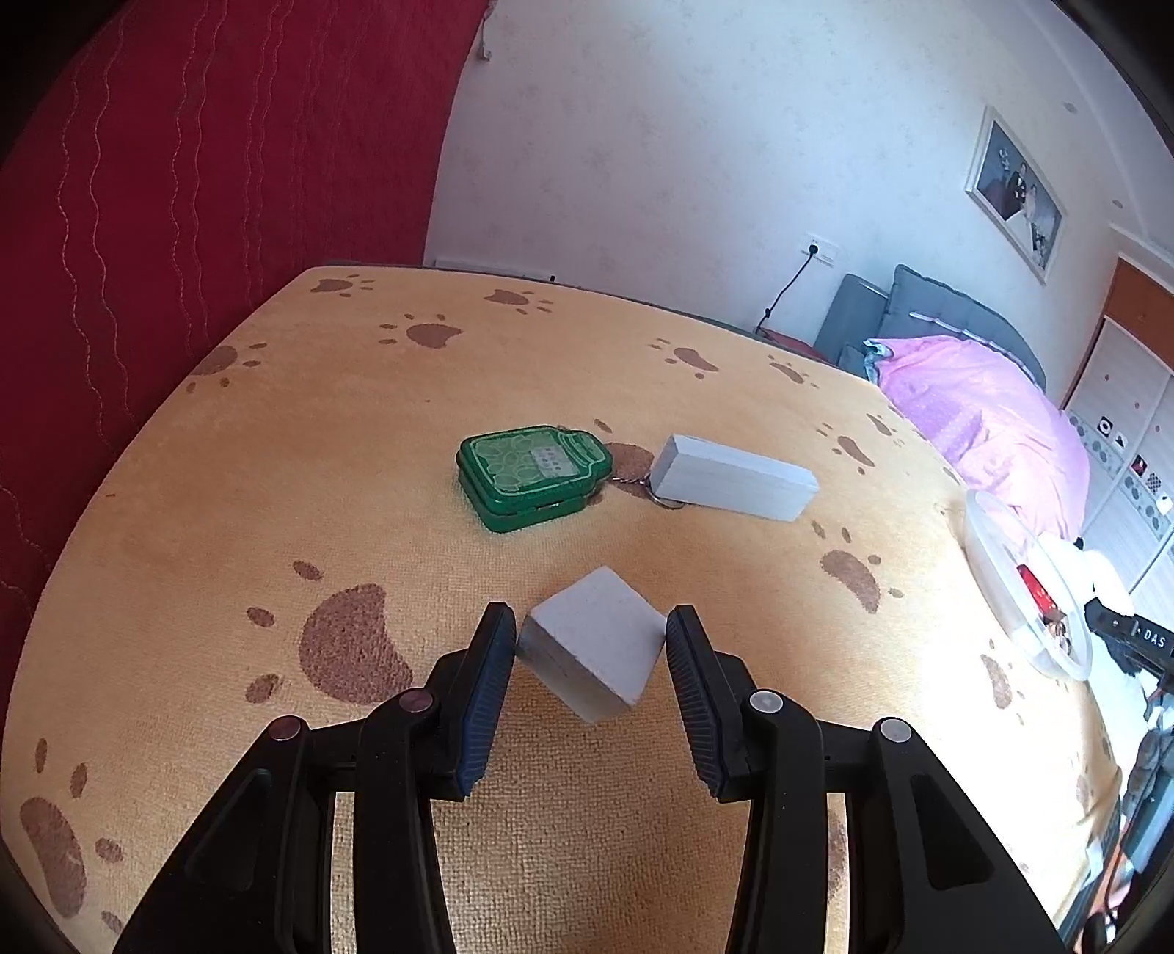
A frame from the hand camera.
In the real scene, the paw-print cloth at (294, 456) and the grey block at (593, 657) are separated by 16 cm, point to point.
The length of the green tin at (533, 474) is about 7 cm.
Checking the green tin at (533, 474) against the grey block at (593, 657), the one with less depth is the grey block.
